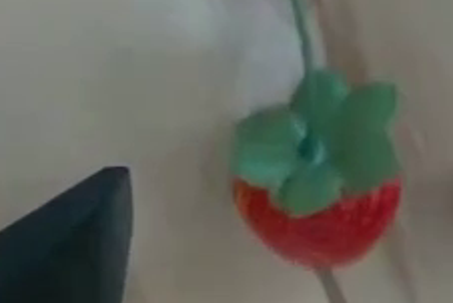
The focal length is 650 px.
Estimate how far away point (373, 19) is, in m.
0.108
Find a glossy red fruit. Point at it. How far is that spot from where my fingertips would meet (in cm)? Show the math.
Where the fingertips would meet: pixel (323, 195), depth: about 10.9 cm
Glossy red fruit: pixel (323, 239), depth: about 9.9 cm
Ahead = object depth - fingertip depth = 9.9 - 10.9 = -1.0 cm
Right of the fingertips: about -0.1 cm
Down from the fingertips: about 0.5 cm
Distance = sqrt(ahead^2 + right^2 + down^2) = sqrt((-1.0)^2 + (-0.1)^2 + 0.5^2) = 1.1 cm
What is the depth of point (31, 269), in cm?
6.9
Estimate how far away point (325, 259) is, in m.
0.103
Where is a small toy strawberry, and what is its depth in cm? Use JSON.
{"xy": [313, 155], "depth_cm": 9.7}
